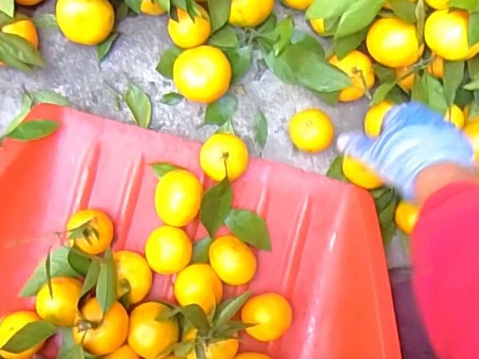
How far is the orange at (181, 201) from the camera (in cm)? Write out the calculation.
Endpoints: (178, 169), (178, 227)
Actual size ~ 6.1 cm
Size in pixels = 227 - 169 = 58 px
Focal length ~ 500 px
Distance = focal length * actual size / size in pixels = 500 * 6.1 / 58 = 52.6 cm
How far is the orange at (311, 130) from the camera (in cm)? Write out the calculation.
Endpoints: (288, 130), (334, 130)
Actual size ~ 5.2 cm
Size in pixels = 334 - 288 = 46 px
Distance = focal length * actual size / size in pixels = 500 * 5.2 / 46 = 56.5 cm
